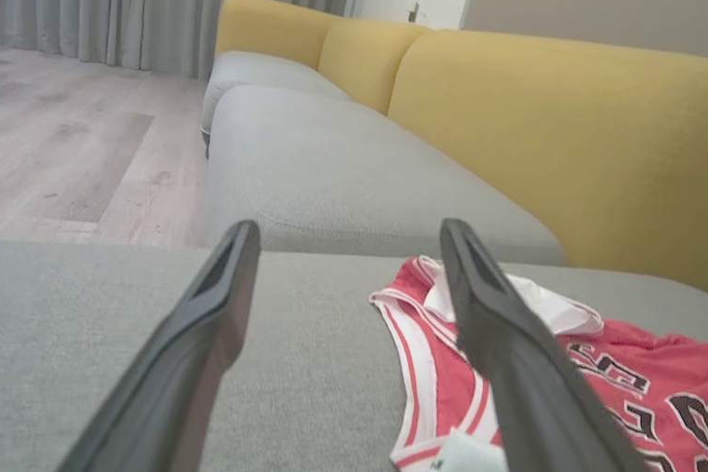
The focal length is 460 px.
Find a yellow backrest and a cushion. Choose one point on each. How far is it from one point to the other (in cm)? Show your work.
Yellow backrest: pixel (629, 139), depth ≈ 73.2 cm
Cushion: pixel (348, 188), depth ≈ 70.2 cm
Offset in the image plane ≈ 46.4 cm
Depth offset = 73.2 - 70.2 = 3.0 cm
Straight-line distance = √(offset in the image plane² + depth offset²) = √(46.4² + 3.0²) = 46.5 cm
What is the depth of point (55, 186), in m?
1.274
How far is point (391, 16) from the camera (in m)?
2.581
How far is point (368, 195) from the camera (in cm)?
69.7
